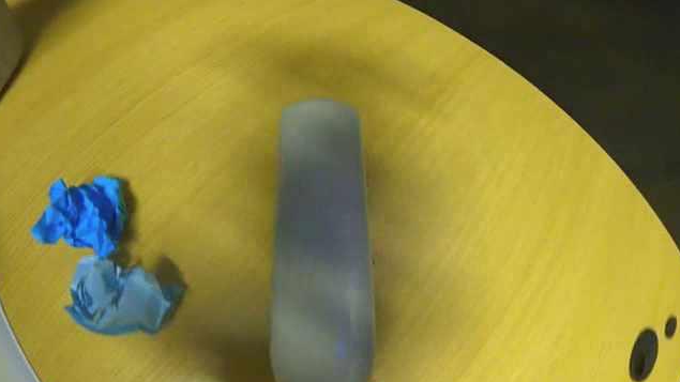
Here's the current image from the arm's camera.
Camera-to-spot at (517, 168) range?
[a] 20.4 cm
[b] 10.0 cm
a
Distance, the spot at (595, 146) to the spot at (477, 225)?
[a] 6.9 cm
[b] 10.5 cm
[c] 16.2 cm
c
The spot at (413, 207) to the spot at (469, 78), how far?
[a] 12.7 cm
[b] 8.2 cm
a
